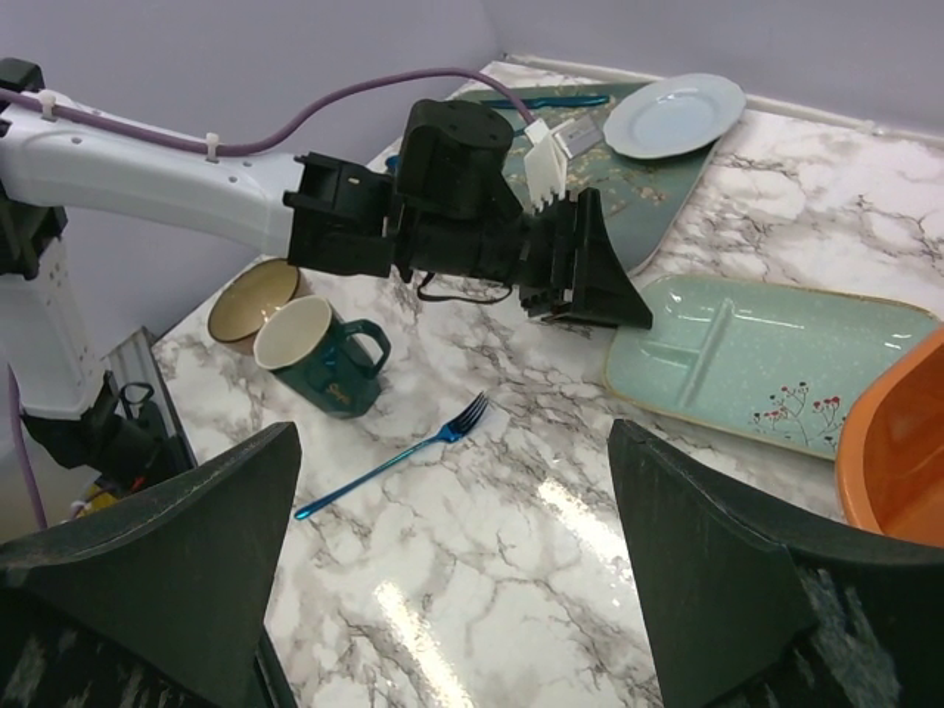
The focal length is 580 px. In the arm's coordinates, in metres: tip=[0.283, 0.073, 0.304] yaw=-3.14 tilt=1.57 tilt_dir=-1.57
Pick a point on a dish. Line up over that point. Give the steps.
Dish: pixel (764, 362)
Spot straight below the gripper: (645, 670)
Error right in the picture ≈ 0.132 m
Error up in the picture ≈ 0.204 m
Picture right, in the arm's axes = (cos(yaw), sin(yaw)) = (cos(-3.14), sin(-3.14)) = (-1.000, -0.002)
Picture up, in the arm's axes = (-sin(yaw), cos(yaw)) = (0.002, -1.000)
Move = error right × picture right + error up × picture up = 0.132 × (-1.000, -0.002) + 0.204 × (0.002, -1.000) = (-0.132, -0.204) m
New position = tip + move = (0.283, 0.073) + (-0.132, -0.204) = (0.151, -0.131) m
Length of the move = √((-0.132)² + (-0.204)²) = 0.243 m
Lined up already (within 0.02 m)? 0.243 ≥ 0.02, so no
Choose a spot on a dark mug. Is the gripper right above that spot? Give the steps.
Dark mug: pixel (313, 353)
Spot straight below the gripper: (645, 670)
Error right in the picture ≈ -0.219 m
Error up in the picture ≈ 0.246 m
Picture right, in the arm's axes = (cos(yaw), sin(yaw)) = (cos(-3.14), sin(-3.14)) = (-1.000, -0.002)
Picture up, in the arm's axes = (-sin(yaw), cos(yaw)) = (0.002, -1.000)
Move = error right × picture right + error up × picture up = -0.219 × (-1.000, -0.002) + 0.246 × (0.002, -1.000) = (0.219, -0.246) m
New position = tip + move = (0.283, 0.073) + (0.219, -0.246) = (0.502, -0.173) m
Length of the move = √(0.219² + (-0.246)²) = 0.329 m
Lined up (within 0.02 m)? 0.329 ≥ 0.02, so no
